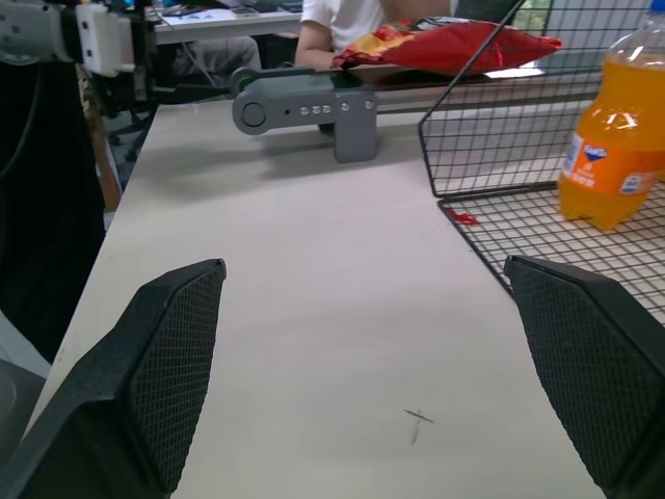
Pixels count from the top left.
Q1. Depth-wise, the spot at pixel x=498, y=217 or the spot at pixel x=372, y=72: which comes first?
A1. the spot at pixel x=498, y=217

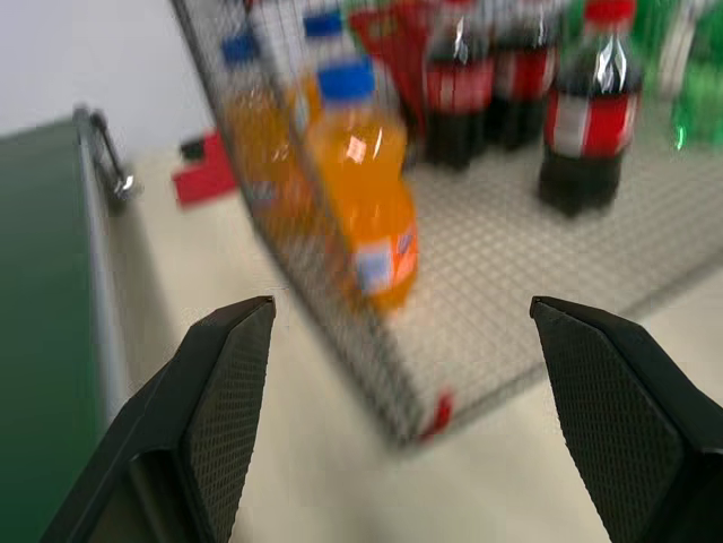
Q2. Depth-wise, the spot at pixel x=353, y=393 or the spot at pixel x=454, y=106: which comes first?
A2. the spot at pixel x=353, y=393

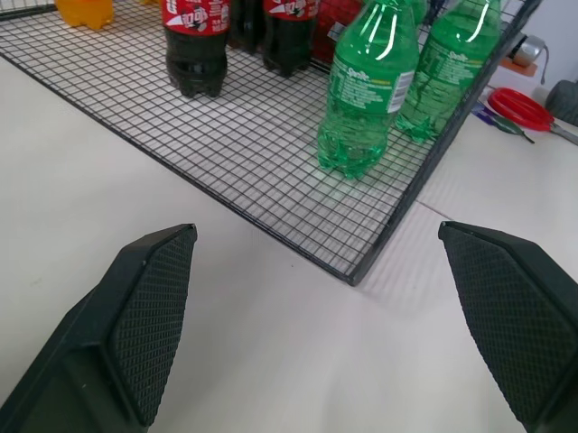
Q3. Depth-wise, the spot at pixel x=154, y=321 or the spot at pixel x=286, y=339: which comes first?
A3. the spot at pixel x=154, y=321

